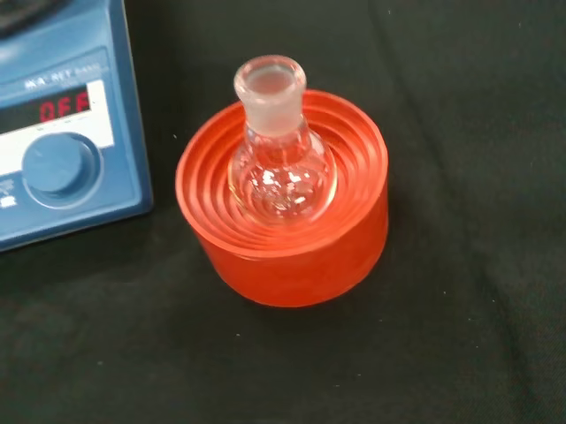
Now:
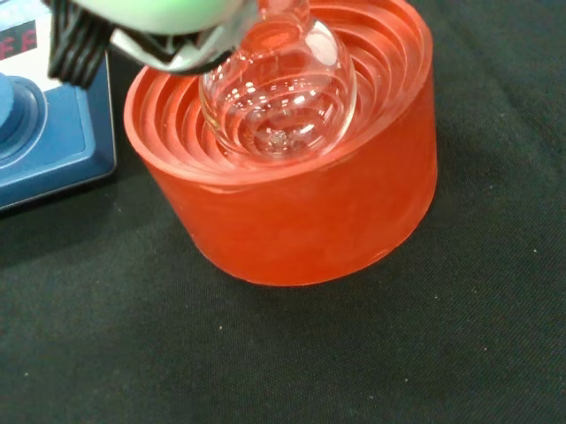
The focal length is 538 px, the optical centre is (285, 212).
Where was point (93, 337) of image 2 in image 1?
[147, 338]
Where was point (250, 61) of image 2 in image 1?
[268, 163]
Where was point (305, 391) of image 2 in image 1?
[296, 380]
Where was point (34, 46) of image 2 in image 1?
[88, 108]
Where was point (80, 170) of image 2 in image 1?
[129, 211]
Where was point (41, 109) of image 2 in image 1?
[97, 162]
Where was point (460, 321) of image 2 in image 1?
[395, 337]
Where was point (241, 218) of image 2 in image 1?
[260, 272]
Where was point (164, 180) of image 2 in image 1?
[208, 243]
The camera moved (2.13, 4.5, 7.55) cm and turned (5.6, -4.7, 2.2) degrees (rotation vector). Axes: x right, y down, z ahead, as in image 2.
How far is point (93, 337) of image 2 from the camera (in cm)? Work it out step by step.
Match in image 1: (147, 338)
Lens distortion: small
Without the rotation = (147, 338) rotated by (-5.6, 4.7, -2.2) degrees = (196, 397)
Shift in x = 196 − 93 = 103 px
Pixels from centre = 196 − 285 = -89 px
Depth = (focal length × move right − pixels from centre × move ahead) ÷ shift = (538 × 2.13 − (-89) × 7.55) ÷ 103 = (1145.94 − (-671.95)) ÷ 103 = 1817.89 ÷ 103 = 17.6 cm
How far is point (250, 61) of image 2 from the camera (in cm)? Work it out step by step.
Match in image 1: (268, 163)
Lens distortion: small
Without the rotation = (268, 163) rotated by (-5.6, 4.7, -2.2) degrees = (311, 216)
Shift in y = 216 − 61 = 155 px
Pixels from centre = 216 − 212 = 4 px
Depth = (focal length × move down − pixels from centre × move ahead) ÷ shift = (538 × 4.5 − 4 × 7.55) ÷ 155 = (2421 − 30.2) ÷ 155 = 2390.8 ÷ 155 = 15.4 cm
